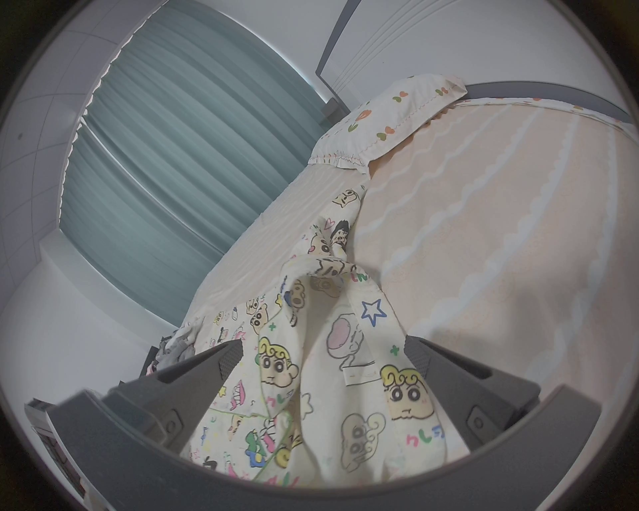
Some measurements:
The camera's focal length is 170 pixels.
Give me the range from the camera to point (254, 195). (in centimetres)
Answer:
139.7 cm
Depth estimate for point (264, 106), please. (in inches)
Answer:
41.6 in
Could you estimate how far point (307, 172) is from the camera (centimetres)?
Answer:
89.4 cm
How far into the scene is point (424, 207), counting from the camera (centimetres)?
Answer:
18.7 cm
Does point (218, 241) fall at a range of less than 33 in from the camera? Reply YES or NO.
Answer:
NO
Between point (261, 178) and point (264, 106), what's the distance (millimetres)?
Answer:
599 mm
